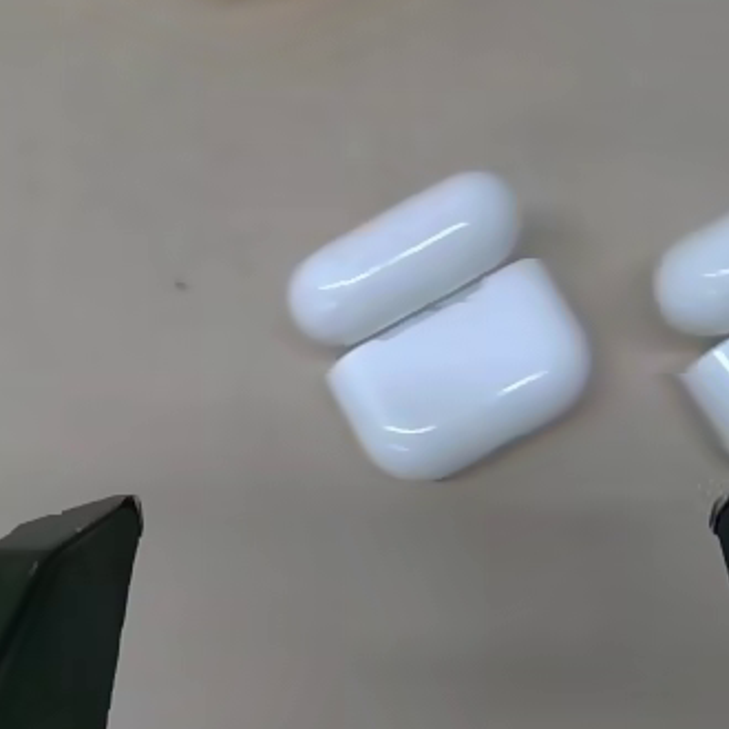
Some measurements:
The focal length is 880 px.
Q: Tell me the distance from the camera to the small glossy white rounded case located at (449, 385). (in centimetres)
A: 17
Q: Tell me how wide the small glossy white rounded case located at (449, 385) is. (in centimetres)
A: 3
Q: How long is the small glossy white rounded case located at (449, 385) physically, in centimetres?
A: 5
